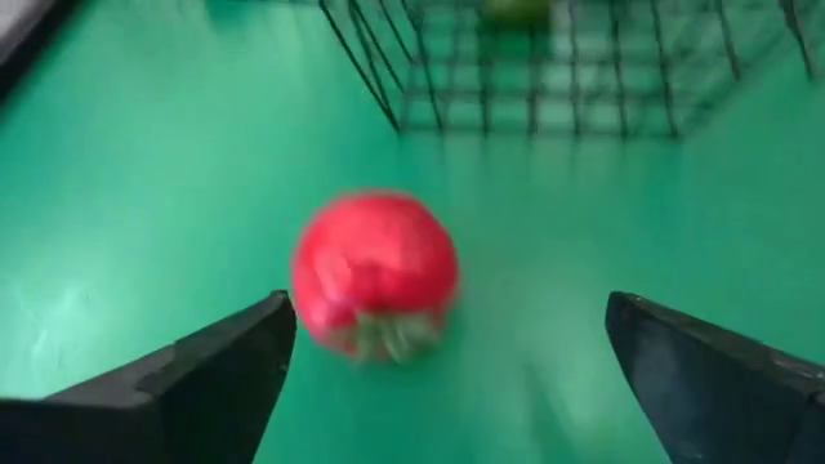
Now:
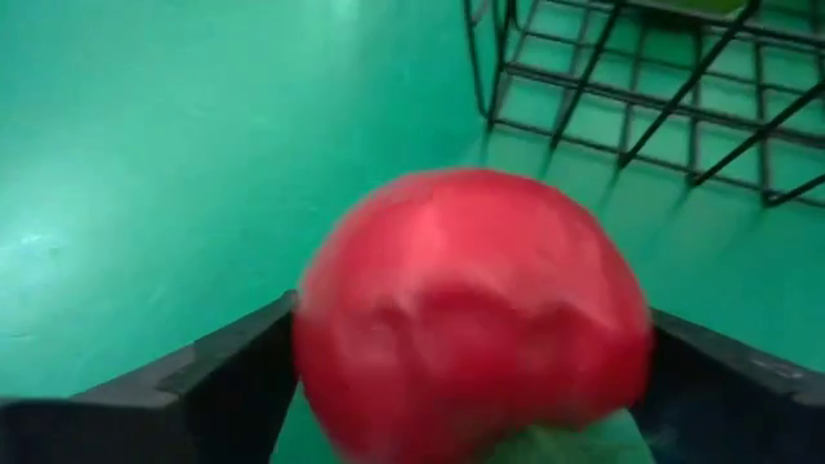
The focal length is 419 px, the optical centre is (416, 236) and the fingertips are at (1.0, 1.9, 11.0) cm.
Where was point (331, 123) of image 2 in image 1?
[300, 155]
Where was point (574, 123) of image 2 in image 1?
[450, 115]
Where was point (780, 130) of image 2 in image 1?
[584, 92]
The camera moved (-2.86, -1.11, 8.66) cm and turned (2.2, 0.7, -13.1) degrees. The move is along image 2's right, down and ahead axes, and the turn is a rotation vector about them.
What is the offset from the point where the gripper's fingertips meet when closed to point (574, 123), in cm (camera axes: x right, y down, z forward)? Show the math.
Match in image 1: (450, 115)
Lens distortion: small
With the camera's turn undone = (450, 115) rotated by (-2.2, -0.7, 13.1) degrees = (469, 142)
Shift in x = 469 - 574 = -105 px
Pixels from centre = 469 - 416 = 53 px
Depth = (focal length * move right - pixels from centre * move ahead) / shift = (419 * (-2.86) - 53 * 8.66) / (-105) = (-1198.34 - 458.98) / (-105) = -1657.32 / (-105) = 15.8 cm
Right of the camera = (x - centre x) * depth / focal length = (574 - 416) * 15.8 / 419 = 6.0 cm
Down from the camera = (y - centre y) * depth / focal length = (123 - 236) * 15.8 / 419 = -4.3 cm
Offset = (right, down, depth) - fingertips = (6.0, -4.3, 15.8) - (1.0, 1.9, 11.0) = (5.0, -6.2, 4.8) cm
Between the fingers? no
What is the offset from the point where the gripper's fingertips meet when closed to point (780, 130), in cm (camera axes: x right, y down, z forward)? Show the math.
Match in image 1: (584, 92)
Lens distortion: small
With the camera's turn undone = (584, 92) rotated by (-2.2, -0.7, 13.1) degrees = (602, 151)
Shift in x = 602 - 780 = -178 px
Pixels from centre = 602 - 416 = 186 px
Depth = (focal length * move right - pixels from centre * move ahead) / shift = (419 * (-2.86) - 186 * 8.66) / (-178) = (-1198.34 - 1610.76) / (-178) = -2809.1 / (-178) = 15.8 cm
Right of the camera ~ 13.9 cm
Down from the camera ~ -4.0 cm
Offset = (right, down, depth) - fingertips = (13.9, -4.0, 15.8) - (1.0, 1.9, 11.0) = (12.9, -5.9, 4.8) cm
Between the fingers? no
